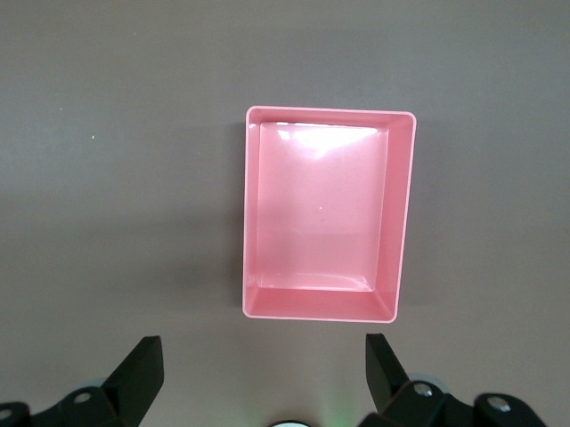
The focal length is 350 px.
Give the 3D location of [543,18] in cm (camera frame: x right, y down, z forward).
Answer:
(41.0, -31.5, 54.7)

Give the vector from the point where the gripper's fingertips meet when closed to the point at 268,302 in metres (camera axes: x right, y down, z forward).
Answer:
(-0.021, 0.089, 0.417)

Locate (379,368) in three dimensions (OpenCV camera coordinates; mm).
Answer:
(33, 55, 123)

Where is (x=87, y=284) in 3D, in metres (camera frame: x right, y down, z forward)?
(-0.375, 0.131, 0.643)

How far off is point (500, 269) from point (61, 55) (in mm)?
852

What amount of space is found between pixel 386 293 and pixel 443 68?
1.265 feet

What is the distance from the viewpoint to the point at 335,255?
0.623m

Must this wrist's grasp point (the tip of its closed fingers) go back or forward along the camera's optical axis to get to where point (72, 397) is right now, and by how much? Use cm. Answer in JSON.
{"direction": "back", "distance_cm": 6.1}

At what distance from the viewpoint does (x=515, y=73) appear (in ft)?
1.846

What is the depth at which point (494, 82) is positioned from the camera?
56.6 cm

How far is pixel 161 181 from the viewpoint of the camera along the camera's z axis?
1.988ft

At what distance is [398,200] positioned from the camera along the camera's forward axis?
541 mm

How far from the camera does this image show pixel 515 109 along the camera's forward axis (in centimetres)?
57.3

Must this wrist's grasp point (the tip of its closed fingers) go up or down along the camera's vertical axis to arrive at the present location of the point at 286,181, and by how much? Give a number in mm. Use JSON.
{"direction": "up", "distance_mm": 117}

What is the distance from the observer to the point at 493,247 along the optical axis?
24.27 inches

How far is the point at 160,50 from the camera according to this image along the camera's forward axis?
567mm

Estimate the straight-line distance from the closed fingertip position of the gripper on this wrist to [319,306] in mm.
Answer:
430

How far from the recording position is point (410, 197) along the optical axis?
603 mm

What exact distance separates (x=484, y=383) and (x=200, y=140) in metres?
0.705

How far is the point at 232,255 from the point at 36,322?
1.343 ft

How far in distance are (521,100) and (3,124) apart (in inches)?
34.87

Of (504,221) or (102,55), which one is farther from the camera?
(504,221)

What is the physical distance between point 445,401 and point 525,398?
0.771 meters

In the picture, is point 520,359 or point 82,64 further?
point 520,359

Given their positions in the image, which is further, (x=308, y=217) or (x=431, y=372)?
(x=431, y=372)
